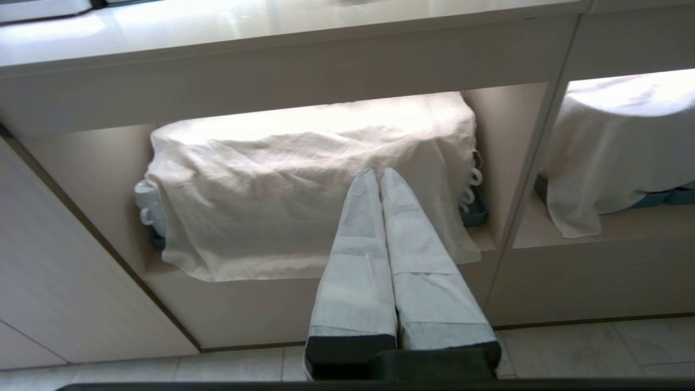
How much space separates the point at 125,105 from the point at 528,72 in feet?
1.882

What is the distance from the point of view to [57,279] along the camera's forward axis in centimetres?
76.5

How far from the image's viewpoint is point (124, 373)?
1.065 metres

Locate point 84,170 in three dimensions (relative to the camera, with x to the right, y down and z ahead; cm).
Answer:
(-50.1, -5.7, 66.4)

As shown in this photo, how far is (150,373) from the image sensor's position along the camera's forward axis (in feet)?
3.467

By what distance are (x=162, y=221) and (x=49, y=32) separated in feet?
1.299

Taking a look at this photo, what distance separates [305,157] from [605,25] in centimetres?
54.7

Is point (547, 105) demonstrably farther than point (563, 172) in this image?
No

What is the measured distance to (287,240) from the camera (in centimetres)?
80.8

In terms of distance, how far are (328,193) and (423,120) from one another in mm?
262

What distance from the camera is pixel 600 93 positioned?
0.727m

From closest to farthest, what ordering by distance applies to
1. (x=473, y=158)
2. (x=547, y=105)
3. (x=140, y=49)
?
(x=140, y=49)
(x=547, y=105)
(x=473, y=158)

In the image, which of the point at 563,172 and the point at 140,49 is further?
the point at 563,172

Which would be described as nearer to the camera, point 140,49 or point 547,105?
point 140,49

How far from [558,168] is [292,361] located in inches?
34.92

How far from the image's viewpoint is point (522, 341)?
1.024m

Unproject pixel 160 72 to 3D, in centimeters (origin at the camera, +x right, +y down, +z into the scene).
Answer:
(-25.2, -17.1, 46.7)

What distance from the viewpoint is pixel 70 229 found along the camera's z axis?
660 millimetres

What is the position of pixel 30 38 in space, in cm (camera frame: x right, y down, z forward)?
(-49.0, -24.9, 53.9)

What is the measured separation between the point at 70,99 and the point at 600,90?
3.125 feet

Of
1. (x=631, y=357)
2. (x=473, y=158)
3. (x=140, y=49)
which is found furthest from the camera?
(x=631, y=357)

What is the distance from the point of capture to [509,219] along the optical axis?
71.2 cm

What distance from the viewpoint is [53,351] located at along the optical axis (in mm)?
1004
